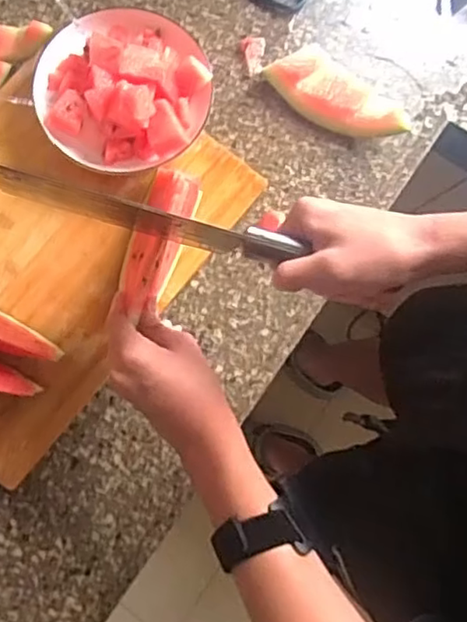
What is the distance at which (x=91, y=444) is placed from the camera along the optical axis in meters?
0.58

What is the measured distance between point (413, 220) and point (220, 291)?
228 mm

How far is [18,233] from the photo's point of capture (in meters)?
0.56

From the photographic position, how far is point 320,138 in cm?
64.7

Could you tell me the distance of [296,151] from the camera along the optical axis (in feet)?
2.10

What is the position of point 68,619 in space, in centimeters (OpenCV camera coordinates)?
(-14.9, 26.5, 56.1)

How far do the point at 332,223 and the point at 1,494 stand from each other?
38.4cm

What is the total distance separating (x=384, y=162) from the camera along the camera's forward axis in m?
0.66

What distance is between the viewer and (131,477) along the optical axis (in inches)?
22.97

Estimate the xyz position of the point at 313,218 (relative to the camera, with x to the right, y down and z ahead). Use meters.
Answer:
(0.052, -0.067, 0.439)

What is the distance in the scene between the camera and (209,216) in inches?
23.19

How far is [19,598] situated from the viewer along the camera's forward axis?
21.93 inches

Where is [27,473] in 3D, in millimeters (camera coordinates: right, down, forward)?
(-189, 145, 555)

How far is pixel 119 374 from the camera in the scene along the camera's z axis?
46.4 cm
